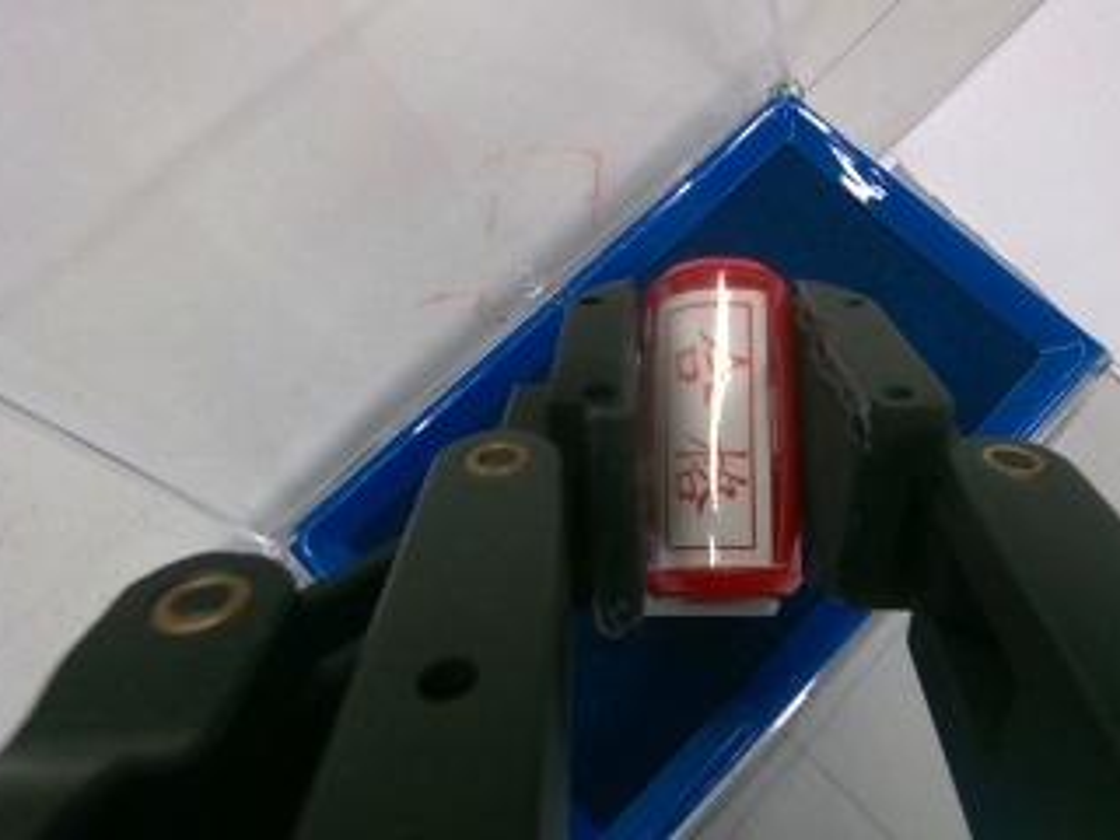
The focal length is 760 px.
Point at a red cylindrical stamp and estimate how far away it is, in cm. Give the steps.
Pixel: (715, 306)
Edges: (713, 260), (725, 599)
Span in pixels = sqrt((725 - 713)^2 + (599 - 260)^2) = 339 px
True span: about 4.8 cm
Distance = focal length * true span / span in pixels = 760 * 4.8 / 339 = 10.8 cm
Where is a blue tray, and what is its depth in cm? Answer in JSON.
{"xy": [789, 201], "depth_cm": 15.3}
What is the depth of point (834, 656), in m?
0.129
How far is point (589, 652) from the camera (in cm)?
13.1
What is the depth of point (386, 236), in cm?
16.8
